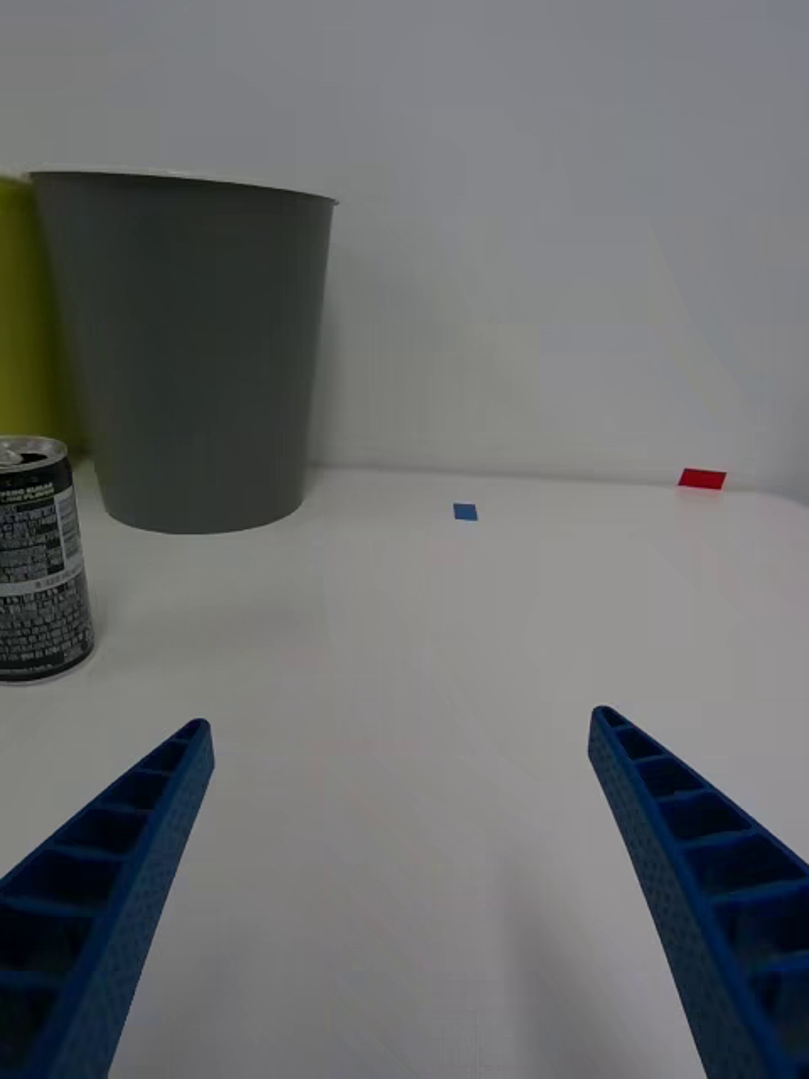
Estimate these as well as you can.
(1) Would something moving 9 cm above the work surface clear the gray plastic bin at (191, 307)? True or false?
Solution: False
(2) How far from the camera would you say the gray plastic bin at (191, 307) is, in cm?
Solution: About 40.8 cm
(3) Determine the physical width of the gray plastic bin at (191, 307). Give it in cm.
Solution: About 16.4 cm
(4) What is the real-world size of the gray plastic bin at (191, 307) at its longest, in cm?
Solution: About 23.0 cm
